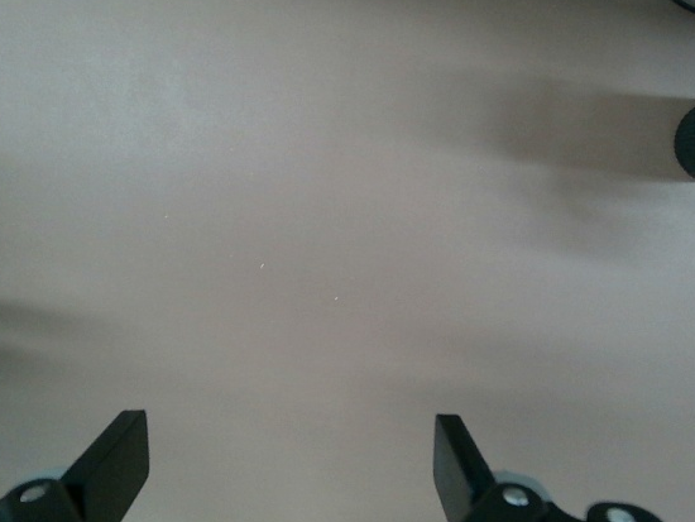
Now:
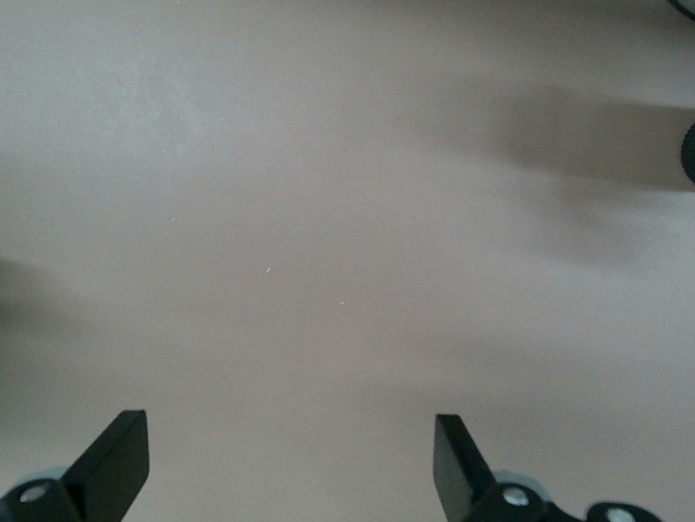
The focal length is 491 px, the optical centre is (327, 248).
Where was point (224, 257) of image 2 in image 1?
[217, 254]
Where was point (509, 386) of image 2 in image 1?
[505, 379]
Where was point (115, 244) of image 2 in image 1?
[108, 242]
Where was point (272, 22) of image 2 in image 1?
[261, 17]
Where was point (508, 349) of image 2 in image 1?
[503, 342]
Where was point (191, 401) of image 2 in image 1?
[187, 398]
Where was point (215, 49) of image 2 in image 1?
[205, 46]
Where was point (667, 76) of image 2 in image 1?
[660, 66]
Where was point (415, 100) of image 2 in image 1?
[406, 94]
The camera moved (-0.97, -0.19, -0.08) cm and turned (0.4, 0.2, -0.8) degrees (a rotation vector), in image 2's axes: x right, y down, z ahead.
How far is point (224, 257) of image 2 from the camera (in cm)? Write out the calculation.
In image 1: (217, 254)
Lens distortion: small
With the camera's turn undone = (217, 254) rotated by (-0.4, -0.2, 0.8) degrees = (215, 256)
Disparity in x = 215 - 224 = -9 px, too small to triangulate
Depth by eye ≈ 59.5 cm
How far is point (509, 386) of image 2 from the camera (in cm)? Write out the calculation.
In image 1: (505, 379)
Lens distortion: small
With the camera's turn undone = (505, 379) rotated by (-0.4, -0.2, 0.8) degrees = (502, 385)
Disparity in x = 502 - 509 = -7 px, too small to triangulate
Depth by eye ≈ 60.1 cm
